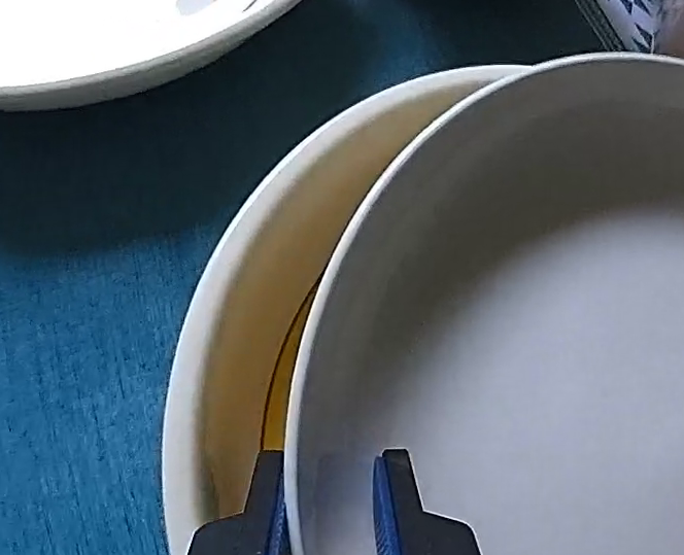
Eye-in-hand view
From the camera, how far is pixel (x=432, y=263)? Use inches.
5.6 inches

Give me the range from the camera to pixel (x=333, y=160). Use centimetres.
14.9 centimetres

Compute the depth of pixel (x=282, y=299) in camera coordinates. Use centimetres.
14.0 centimetres

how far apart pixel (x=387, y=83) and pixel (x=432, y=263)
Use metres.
0.082 metres

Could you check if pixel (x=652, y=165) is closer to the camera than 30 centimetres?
yes

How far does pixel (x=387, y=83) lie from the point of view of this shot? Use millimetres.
199 millimetres

